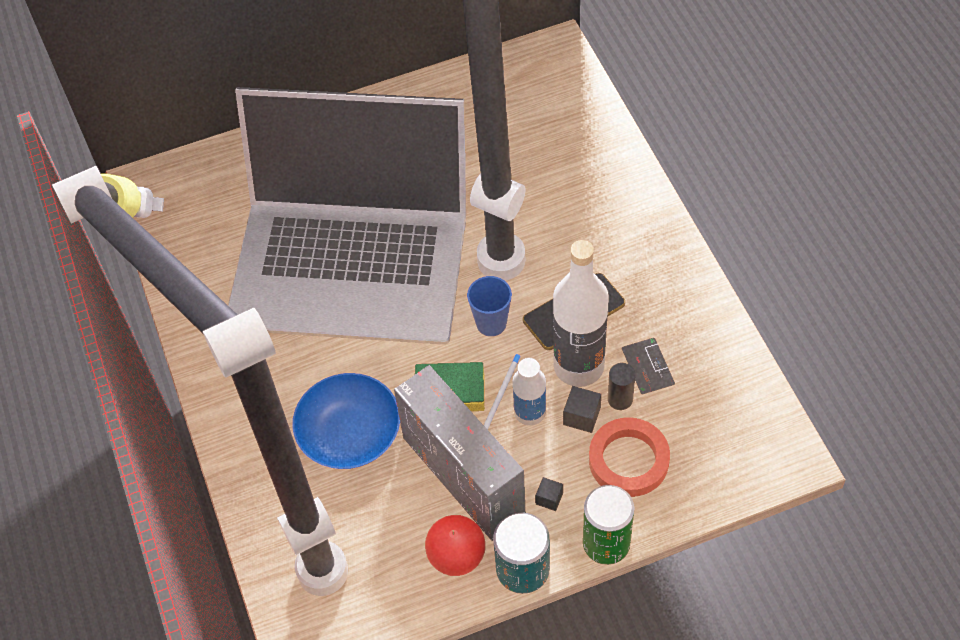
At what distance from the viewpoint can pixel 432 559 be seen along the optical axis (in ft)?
6.43

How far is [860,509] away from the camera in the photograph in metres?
2.88

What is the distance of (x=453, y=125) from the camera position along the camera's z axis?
219.8 centimetres

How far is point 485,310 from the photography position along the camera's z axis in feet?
7.27

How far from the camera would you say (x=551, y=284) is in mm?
2246

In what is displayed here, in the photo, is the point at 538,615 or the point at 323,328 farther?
the point at 538,615

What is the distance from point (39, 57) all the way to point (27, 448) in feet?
3.61

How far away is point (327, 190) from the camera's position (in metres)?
2.30

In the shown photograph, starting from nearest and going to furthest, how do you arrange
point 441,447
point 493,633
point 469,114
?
point 441,447, point 469,114, point 493,633

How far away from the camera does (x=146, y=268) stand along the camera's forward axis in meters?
1.64

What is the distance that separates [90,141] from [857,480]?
1.62m

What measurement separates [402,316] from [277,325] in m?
0.19

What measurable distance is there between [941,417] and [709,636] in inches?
27.04

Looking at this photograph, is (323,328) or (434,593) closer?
(434,593)

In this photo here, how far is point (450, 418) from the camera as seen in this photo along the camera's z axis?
1963 mm

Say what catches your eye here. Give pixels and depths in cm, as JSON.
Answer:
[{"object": "can", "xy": [607, 524], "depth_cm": 189.8}, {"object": "pen", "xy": [501, 391], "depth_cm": 214.0}]

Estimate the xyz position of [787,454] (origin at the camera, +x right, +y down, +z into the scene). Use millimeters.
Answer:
(438, 192, 2075)

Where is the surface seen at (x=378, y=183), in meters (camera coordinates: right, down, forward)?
(-0.159, -0.214, 2.282)
